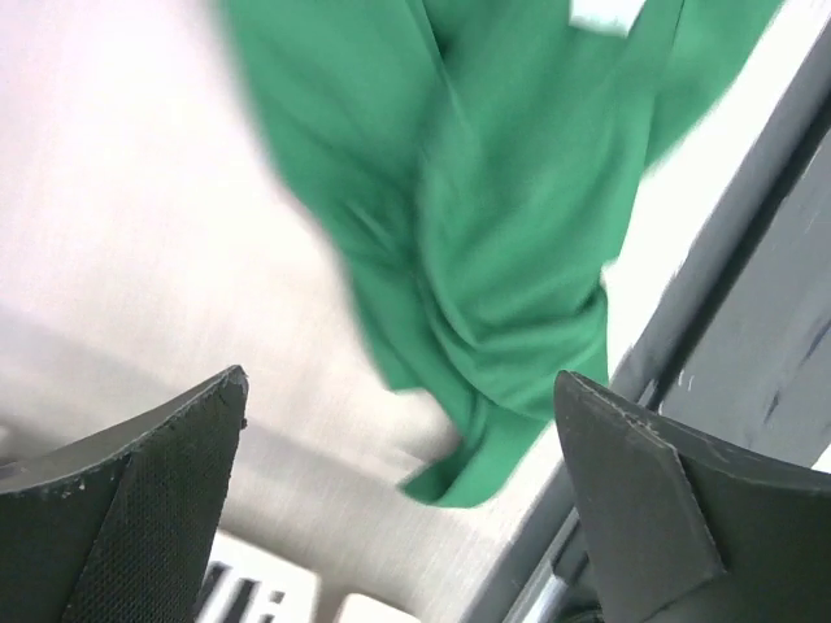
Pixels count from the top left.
(1) What left-right shift would put the TCP in line with the small white label at pixel (590, 18)? Give it in m. Answer in a sentence.
Solution: That's 0.086 metres to the right.
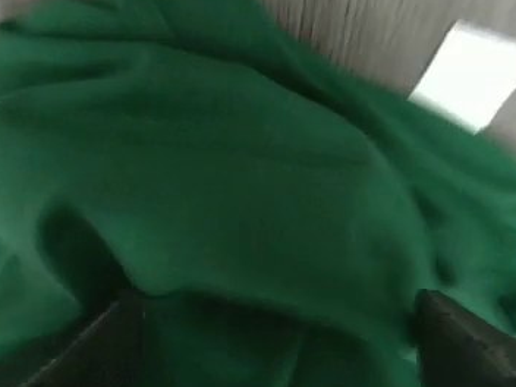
(2) What left-right shift would put the TCP in line with the small white label at pixel (478, 68)? Give it in m. Answer in a sentence.
Solution: That's 0.053 metres to the right.
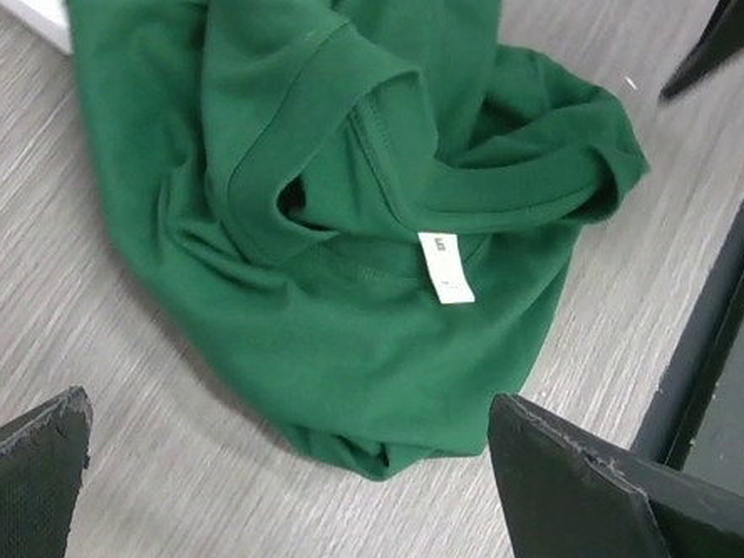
(3) What left-right shift would put the TCP in line with the small white label? Give it in m. Answer in a sentence.
Solution: That's 0.061 metres to the right.
